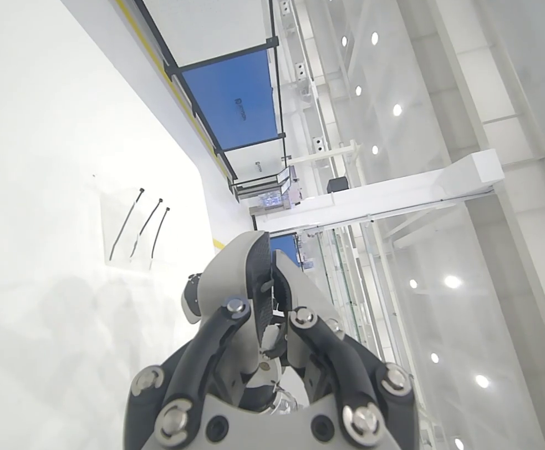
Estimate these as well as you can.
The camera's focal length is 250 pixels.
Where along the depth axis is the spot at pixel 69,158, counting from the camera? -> 26.7cm.
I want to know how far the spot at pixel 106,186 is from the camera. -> 32.0cm.
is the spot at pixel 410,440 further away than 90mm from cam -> Nope.
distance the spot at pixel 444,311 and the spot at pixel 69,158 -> 421.3cm.
